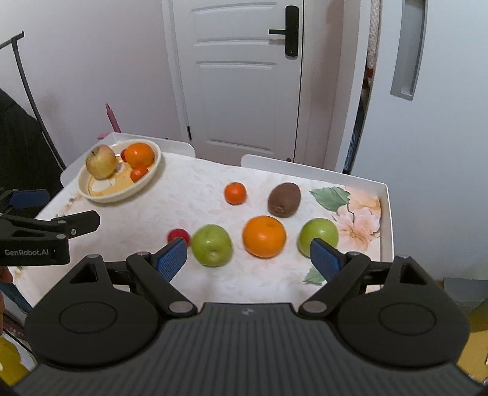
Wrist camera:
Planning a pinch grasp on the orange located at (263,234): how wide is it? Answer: 56 millimeters
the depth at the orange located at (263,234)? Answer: 278 millimeters
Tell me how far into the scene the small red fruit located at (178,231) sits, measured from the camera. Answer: 303 millimeters
